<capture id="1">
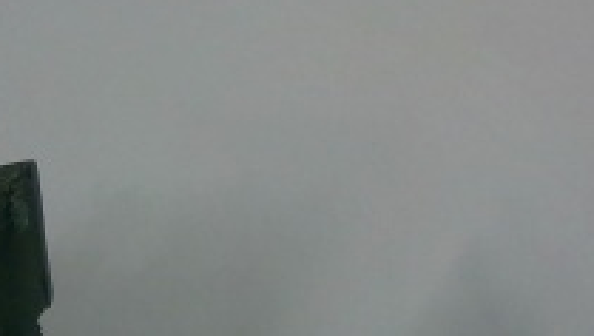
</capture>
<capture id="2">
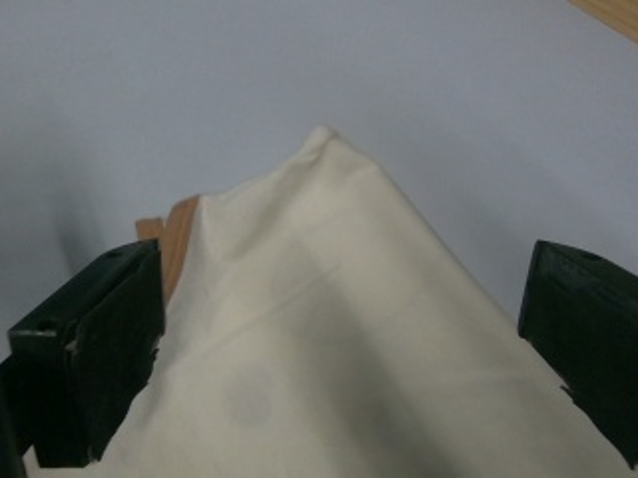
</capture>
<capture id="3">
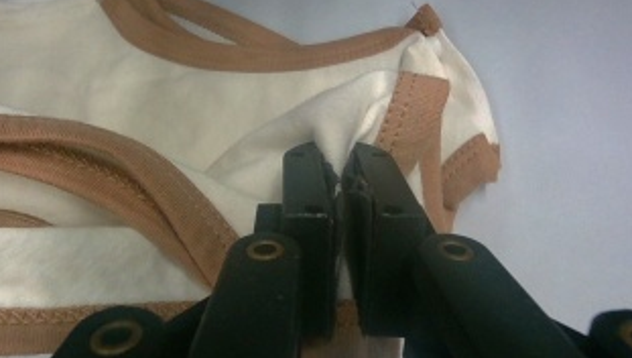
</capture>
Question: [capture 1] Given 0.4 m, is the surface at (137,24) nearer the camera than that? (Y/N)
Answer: Y.

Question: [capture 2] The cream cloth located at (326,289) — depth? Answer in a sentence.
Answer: From the lens, the cream cloth located at (326,289) is about 0.178 m away.

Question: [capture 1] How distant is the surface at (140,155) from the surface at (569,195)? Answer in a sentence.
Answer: The actual distance between the surface at (569,195) and the surface at (140,155) is close to 0.116 m.

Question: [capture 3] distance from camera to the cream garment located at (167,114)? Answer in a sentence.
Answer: The cream garment located at (167,114) has a depth from the camera of 0.175 m.

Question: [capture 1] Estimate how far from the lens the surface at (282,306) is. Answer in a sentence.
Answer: From where the picture was taken, the surface at (282,306) is about 0.140 m away.

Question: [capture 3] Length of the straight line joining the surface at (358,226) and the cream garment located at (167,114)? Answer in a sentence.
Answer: A string stretched from the surface at (358,226) to the cream garment located at (167,114) would measure 0.118 m.

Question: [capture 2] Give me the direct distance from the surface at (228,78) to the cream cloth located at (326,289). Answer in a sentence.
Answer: The distance separating the surface at (228,78) and the cream cloth located at (326,289) is roughly 0.139 m.

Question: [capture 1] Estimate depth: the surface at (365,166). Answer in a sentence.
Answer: The range from the camera to the surface at (365,166) is 0.167 m.

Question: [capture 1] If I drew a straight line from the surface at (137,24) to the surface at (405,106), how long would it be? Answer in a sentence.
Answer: The actual distance between the surface at (137,24) and the surface at (405,106) is close to 0.087 m.

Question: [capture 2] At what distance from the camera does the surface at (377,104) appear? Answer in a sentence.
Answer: Looking through the camera, the surface at (377,104) is about 0.221 m away.

